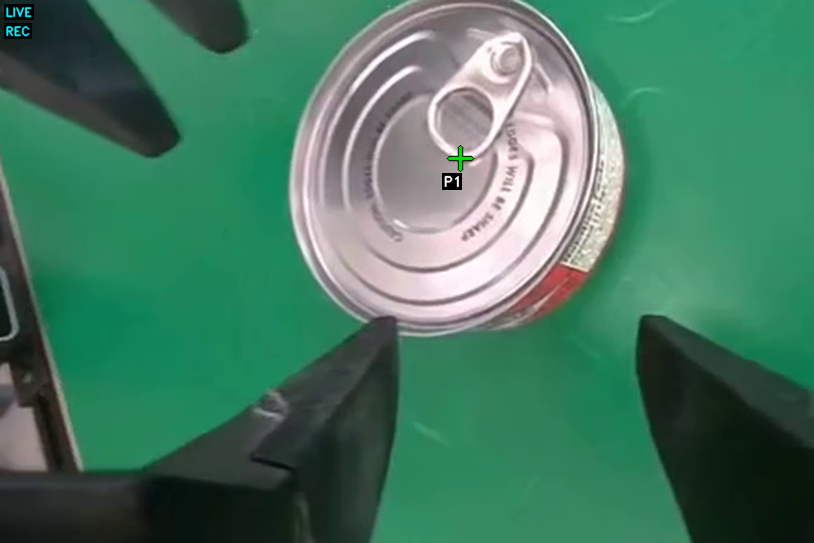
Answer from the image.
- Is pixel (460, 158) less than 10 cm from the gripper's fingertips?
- yes
